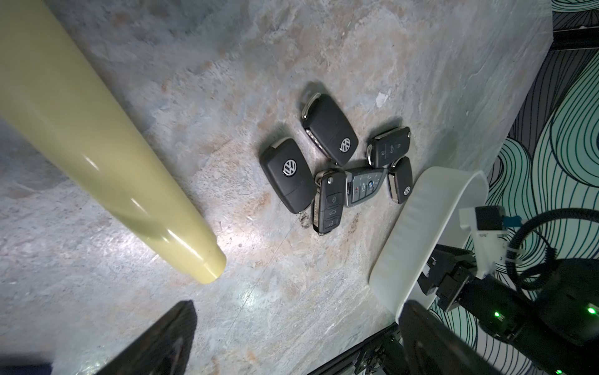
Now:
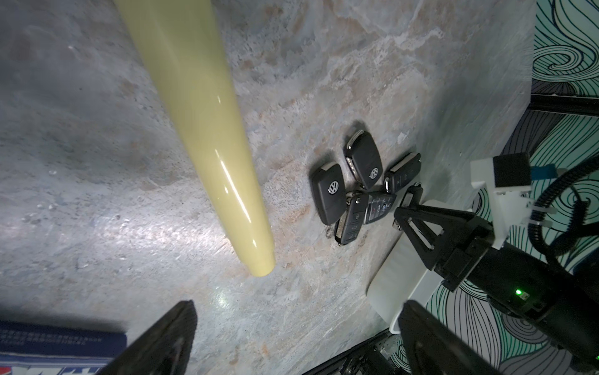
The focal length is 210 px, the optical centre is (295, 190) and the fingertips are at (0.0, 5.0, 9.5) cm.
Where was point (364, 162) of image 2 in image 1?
[327, 133]
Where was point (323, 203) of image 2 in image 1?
[280, 188]
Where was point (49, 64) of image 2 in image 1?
out of view
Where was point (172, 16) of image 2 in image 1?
out of view
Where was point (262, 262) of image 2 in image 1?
[206, 268]
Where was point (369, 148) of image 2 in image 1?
[330, 115]
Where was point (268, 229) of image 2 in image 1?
[206, 229]
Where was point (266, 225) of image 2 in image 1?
[201, 225]
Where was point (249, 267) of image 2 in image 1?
[192, 275]
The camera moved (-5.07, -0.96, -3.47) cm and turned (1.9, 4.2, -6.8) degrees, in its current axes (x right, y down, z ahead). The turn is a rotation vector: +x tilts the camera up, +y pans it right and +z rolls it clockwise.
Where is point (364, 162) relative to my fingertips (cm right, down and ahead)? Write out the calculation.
In image 1: (327, 133)
Lens distortion: small
With the camera's turn undone = (327, 133) rotated by (-1.9, -4.2, 6.8) degrees = (317, 144)
Disparity in x = 317 − 364 = -47 px
Pixels from centre = 317 − 295 = 22 px
Depth = (focal length × move right − pixels from centre × move ahead) ÷ disparity = (210 × (-5.07) − 22 × (-3.47)) ÷ (-47) = (-1064.7 − (-76.34)) ÷ (-47) = -988.36 ÷ (-47) = 21.0 cm
Right of the camera ≈ 6.8 cm
Down from the camera ≈ -2.6 cm
Offset = (right, down, depth) − fingertips = (6.8, -2.6, 21.0) − (0.0, 5.0, 9.5) = (6.8, -7.6, 11.5) cm
Between the fingers? no
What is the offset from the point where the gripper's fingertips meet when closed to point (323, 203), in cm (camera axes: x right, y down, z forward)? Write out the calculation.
In image 1: (280, 188)
Lens distortion: small
With the camera's turn undone = (280, 188) rotated by (-1.9, -4.2, 6.8) degrees = (264, 192)
Disparity in x = 264 − 323 = -59 px
Pixels from centre = 264 − 295 = -31 px
Depth = (focal length × move right − pixels from centre × move ahead) ÷ disparity = (210 × (-5.07) − (-31) × (-3.47)) ÷ (-59) = (-1064.7 − 107.57) ÷ (-59) = -1172.27 ÷ (-59) = 19.9 cm
Right of the camera = (x − centre x) × depth ÷ focal length = (323 − 295) × 19.9 ÷ 210 = 2.7 cm
Down from the camera = (y − centre y) × depth ÷ focal length = (203 − 190) × 19.9 ÷ 210 = 1.2 cm
Offset = (right, down, depth) − fingertips = (2.7, 1.2, 19.9) − (0.0, 5.0, 9.5) = (2.7, -3.8, 10.4) cm
Between the fingers? no
